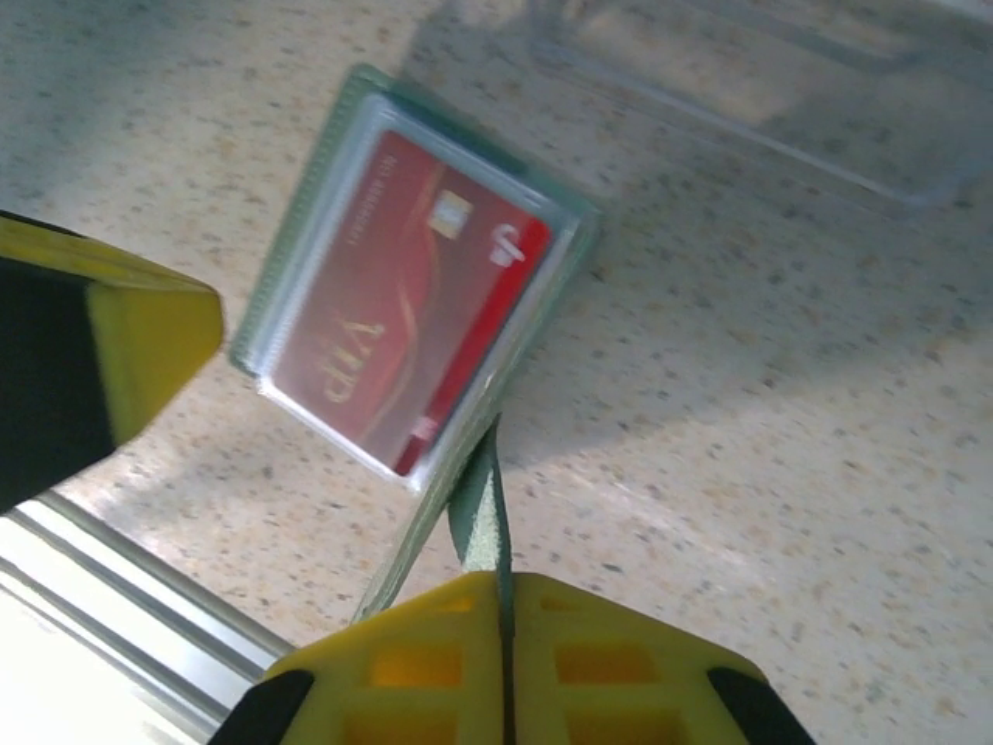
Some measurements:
The red card measures 0.057 metres across.
Relative to the camera, the card holder sits at a depth of 0.190 metres.
Judging by eye, the red card is 0.176 metres from the camera.
